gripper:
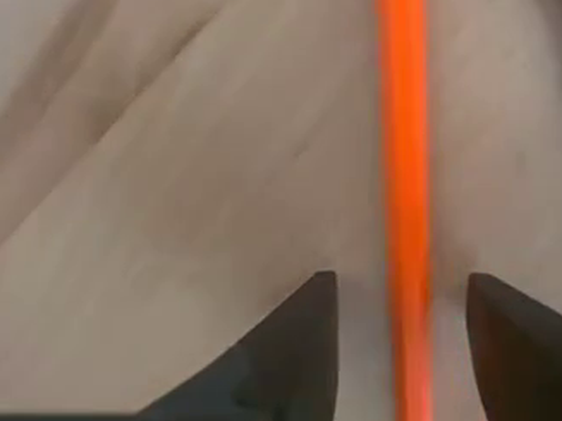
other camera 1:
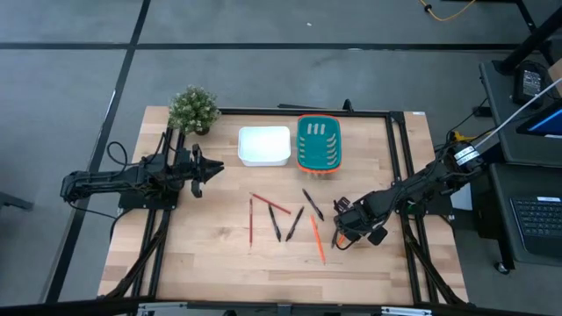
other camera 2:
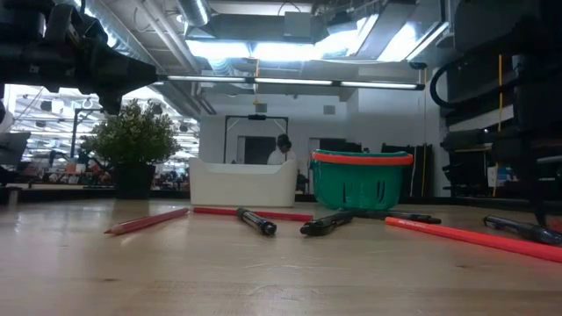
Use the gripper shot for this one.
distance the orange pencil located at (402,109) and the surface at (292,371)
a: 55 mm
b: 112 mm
a: 55 mm

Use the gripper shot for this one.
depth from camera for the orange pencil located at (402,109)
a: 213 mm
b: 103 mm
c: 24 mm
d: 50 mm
b: 103 mm

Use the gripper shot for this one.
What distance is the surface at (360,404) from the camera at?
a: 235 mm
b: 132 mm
b: 132 mm

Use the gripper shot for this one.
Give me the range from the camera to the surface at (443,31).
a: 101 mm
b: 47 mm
a: 101 mm

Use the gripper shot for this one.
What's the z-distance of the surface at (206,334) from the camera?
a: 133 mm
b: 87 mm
a: 133 mm

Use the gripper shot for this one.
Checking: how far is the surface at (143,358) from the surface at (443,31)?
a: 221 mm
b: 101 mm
b: 101 mm

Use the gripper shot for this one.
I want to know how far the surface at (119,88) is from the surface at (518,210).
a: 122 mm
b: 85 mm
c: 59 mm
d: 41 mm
b: 85 mm

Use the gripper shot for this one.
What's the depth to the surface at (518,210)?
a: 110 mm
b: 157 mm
a: 110 mm

